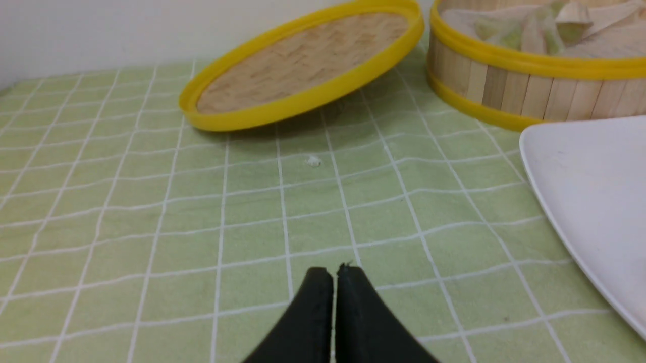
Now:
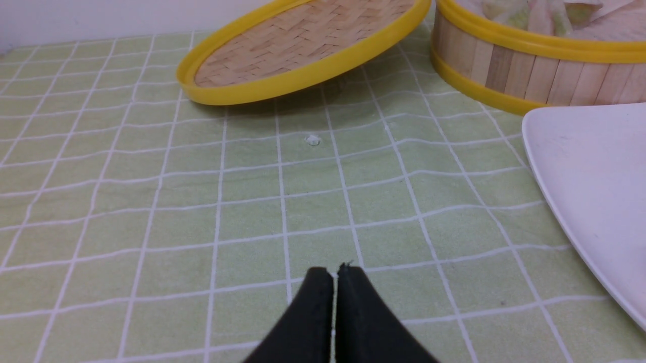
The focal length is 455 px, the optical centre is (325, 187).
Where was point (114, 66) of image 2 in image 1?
[118, 96]
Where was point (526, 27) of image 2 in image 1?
[519, 47]
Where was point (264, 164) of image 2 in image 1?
[266, 186]
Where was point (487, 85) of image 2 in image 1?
[484, 104]
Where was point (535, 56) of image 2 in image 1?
[529, 75]
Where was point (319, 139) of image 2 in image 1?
[319, 160]
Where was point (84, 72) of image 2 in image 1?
[88, 103]
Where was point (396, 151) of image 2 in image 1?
[396, 170]
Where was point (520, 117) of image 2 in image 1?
[517, 133]
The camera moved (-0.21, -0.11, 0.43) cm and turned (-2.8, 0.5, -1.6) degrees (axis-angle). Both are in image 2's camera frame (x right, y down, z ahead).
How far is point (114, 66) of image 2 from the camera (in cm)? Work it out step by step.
Same point in image 1: (118, 96)
Lens distortion: small
Corrected for the turn = (118, 96) rotated by (2.8, -0.5, 1.6) degrees = (114, 66)
Shift in x = 114 - 114 = 0 px, too small to triangulate
Depth by eye: about 52.6 cm
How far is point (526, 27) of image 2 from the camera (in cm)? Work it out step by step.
Same point in image 1: (519, 47)
Lens distortion: small
Corrected for the turn = (519, 47) rotated by (2.8, -0.5, 1.6) degrees = (522, 28)
Shift in x = 522 - 526 = -4 px, too small to triangulate
Depth by eye: about 44.5 cm
